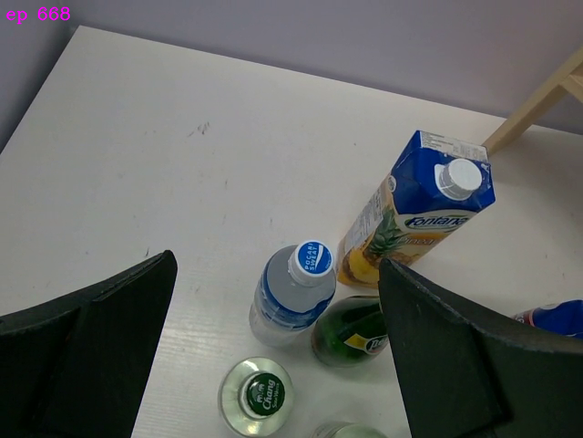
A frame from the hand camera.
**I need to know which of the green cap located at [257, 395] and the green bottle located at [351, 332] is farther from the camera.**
The green bottle is the more distant one.

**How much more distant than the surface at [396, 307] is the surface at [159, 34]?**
Just about 19.0 inches.

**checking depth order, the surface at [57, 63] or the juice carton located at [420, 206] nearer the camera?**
The juice carton located at [420, 206], I think.

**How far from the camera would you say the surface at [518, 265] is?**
Its depth is about 21.2 inches.

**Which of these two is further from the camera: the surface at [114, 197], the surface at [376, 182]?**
The surface at [376, 182] is farther.

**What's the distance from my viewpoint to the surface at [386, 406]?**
I'd estimate 16.2 inches.

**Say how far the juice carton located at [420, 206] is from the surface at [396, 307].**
7.5 inches

